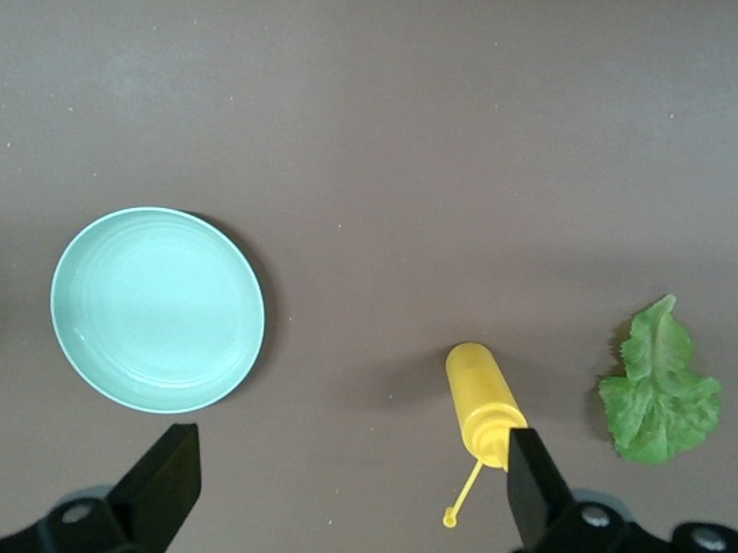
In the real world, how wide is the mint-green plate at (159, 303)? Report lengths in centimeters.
19.6cm or so.
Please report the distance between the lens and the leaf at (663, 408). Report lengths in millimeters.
Roughly 510mm.
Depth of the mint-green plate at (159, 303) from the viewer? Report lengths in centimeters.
It's about 50.2cm away.
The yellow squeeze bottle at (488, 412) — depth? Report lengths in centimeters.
37.8cm or so.
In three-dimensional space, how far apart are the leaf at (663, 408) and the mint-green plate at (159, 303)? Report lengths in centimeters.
I get 49.9cm.
